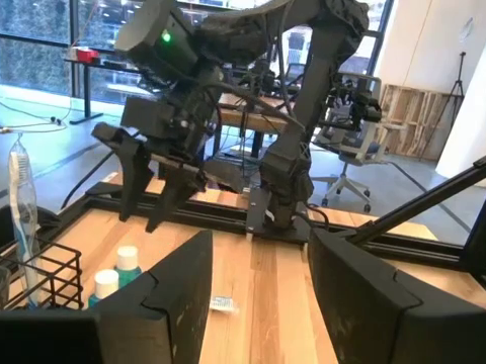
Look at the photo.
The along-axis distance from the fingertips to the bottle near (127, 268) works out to 0.22 meters.
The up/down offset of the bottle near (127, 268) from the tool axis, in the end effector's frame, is 0.16 meters down.
